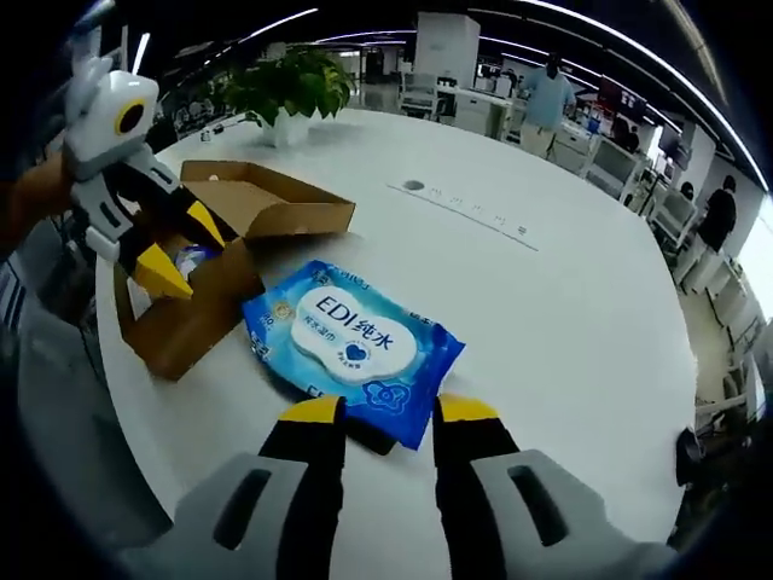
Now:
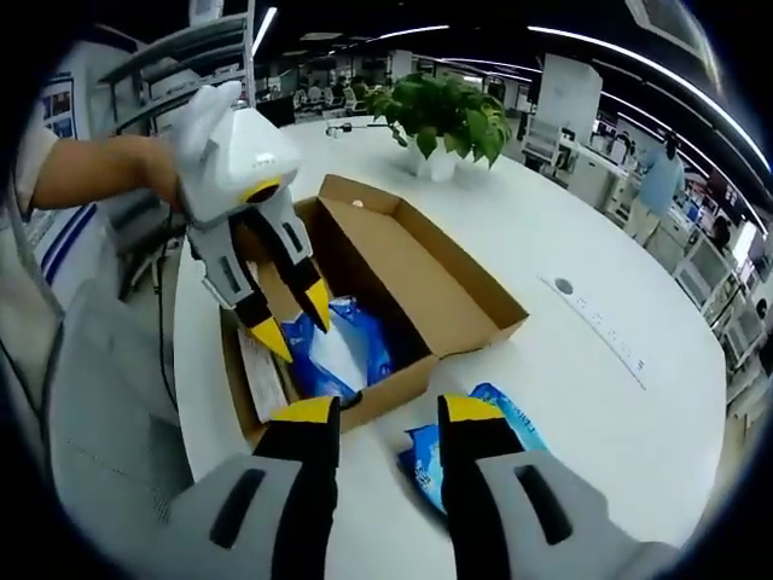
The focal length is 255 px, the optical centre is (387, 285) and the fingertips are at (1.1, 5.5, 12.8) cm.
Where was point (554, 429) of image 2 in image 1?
[399, 290]
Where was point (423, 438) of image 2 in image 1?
[251, 309]
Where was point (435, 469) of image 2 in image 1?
[274, 341]
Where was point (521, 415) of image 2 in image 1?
[351, 277]
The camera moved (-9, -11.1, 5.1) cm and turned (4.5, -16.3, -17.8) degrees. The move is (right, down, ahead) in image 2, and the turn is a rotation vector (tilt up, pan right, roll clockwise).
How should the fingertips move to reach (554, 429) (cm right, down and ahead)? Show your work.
In image 1: (399, 290)
Lens distortion: too large to triangulate
Estimated depth ~ 20.9 cm
Right of the camera ~ 19.0 cm
Down from the camera ~ 16.4 cm
Offset = (right, down, depth) - fingertips = (19.0, 16.4, 20.9) - (1.1, 5.5, 12.8) = (17.9, 10.9, 8.1) cm
Between the fingers? no
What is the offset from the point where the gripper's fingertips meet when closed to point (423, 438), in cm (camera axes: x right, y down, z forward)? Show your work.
In image 1: (251, 309)
Lens distortion: too large to triangulate
Estimated depth ~ 17.6 cm
Right of the camera ~ 2.8 cm
Down from the camera ~ 12.2 cm
Offset = (right, down, depth) - fingertips = (2.8, 12.2, 17.6) - (1.1, 5.5, 12.8) = (1.7, 6.7, 4.8) cm
Between the fingers? no
